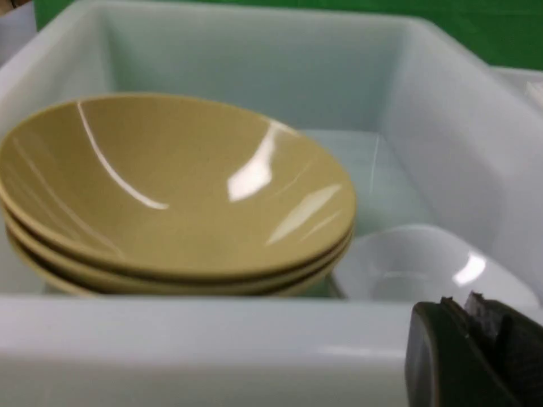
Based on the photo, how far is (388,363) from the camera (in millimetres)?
167

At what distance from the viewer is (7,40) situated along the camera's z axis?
2.905 ft

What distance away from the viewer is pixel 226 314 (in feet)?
0.583

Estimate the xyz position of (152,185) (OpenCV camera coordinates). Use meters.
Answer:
(-0.093, -0.014, 0.396)

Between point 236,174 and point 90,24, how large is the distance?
0.235 meters

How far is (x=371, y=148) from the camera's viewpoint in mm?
634

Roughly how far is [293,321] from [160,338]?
45 mm

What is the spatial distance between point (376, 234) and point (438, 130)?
0.175m

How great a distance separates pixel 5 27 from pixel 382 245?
87.3cm

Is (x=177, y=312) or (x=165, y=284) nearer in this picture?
(x=177, y=312)

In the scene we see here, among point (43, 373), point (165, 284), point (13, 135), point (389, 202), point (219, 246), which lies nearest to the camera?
point (43, 373)

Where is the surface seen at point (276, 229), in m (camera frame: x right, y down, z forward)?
(0.004, 0.019, 0.363)

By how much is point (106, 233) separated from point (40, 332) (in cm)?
19.5

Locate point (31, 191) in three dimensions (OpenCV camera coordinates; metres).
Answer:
(-0.141, -0.007, 0.298)

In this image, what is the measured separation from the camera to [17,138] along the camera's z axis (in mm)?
305

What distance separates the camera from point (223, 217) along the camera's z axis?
0.394 metres

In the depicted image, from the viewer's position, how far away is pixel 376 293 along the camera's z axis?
37.3 centimetres

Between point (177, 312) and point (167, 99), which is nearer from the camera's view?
point (177, 312)

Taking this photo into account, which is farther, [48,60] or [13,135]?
[48,60]

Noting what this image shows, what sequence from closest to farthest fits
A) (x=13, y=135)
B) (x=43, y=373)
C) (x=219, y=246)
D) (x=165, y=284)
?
(x=43, y=373) < (x=165, y=284) < (x=13, y=135) < (x=219, y=246)

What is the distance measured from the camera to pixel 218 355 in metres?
0.163

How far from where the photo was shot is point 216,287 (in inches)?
9.69

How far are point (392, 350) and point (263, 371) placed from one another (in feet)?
0.144
